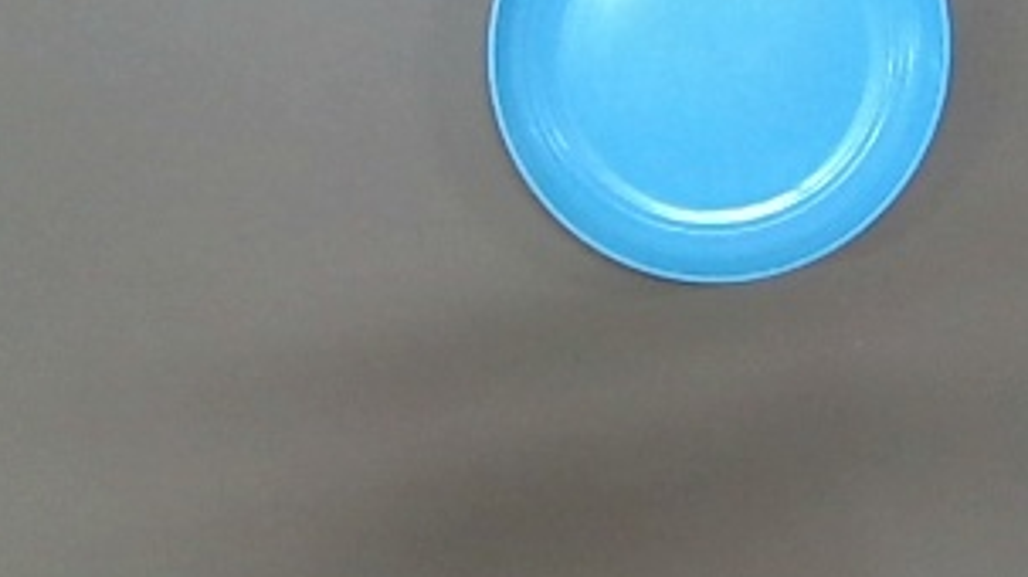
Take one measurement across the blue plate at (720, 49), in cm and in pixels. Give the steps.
Physical size ≈ 20.0 cm
Edges: (486, 50), (951, 50)
Size in the image = 951 − 486 = 465 px
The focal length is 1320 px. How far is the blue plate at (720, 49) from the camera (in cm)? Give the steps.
Depth = focal length × physical size ÷ size in the image = 1320 × 20.0 ÷ 465 = 56.8 cm
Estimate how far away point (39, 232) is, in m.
0.597
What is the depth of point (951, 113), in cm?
59.4
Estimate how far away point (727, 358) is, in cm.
61.2
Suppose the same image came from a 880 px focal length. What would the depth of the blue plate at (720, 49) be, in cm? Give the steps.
Depth = focal length × physical size ÷ size in the image = 880 × 20.0 ÷ 465 = 37.8 cm
